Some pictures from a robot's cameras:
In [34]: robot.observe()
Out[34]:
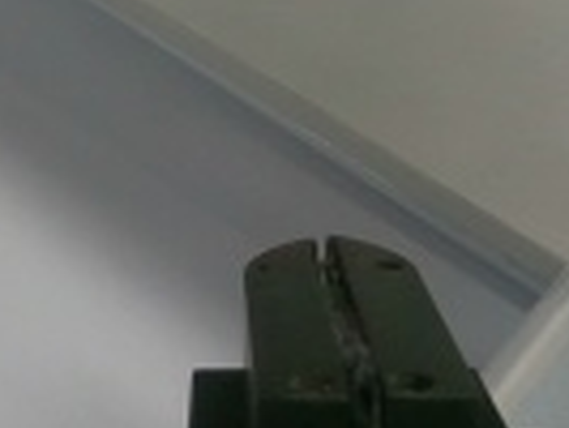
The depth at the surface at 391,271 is 10.7 centimeters.
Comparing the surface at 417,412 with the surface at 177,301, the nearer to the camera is the surface at 417,412.
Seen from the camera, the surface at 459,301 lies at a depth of 17.9 centimeters.
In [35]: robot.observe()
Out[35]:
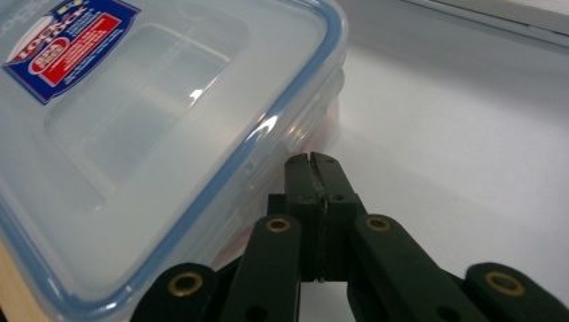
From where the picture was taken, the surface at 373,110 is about 15.6 centimeters away.
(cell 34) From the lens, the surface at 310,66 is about 18.6 centimeters away.
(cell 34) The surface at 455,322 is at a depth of 17.7 centimeters.
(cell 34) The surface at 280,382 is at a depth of 8.1 centimeters.
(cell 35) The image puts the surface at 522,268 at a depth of 11.4 centimeters.
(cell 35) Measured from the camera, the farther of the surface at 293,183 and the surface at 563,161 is the surface at 563,161.
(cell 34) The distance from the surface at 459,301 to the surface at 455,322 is 0.4 centimeters.
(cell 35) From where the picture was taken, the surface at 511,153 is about 13.2 centimeters away.
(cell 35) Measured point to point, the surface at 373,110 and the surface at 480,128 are 5.1 centimeters apart.
